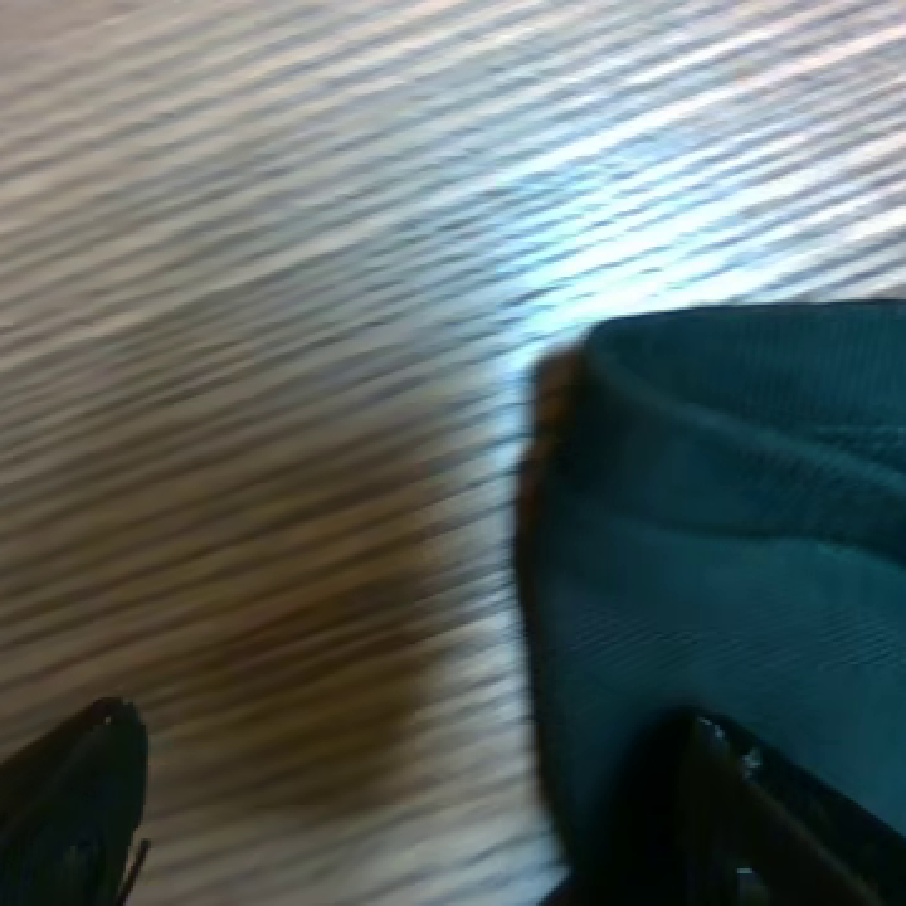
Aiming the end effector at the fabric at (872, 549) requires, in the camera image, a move up.
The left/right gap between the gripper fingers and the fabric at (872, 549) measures 2 inches to the right.
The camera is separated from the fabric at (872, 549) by 4 inches.
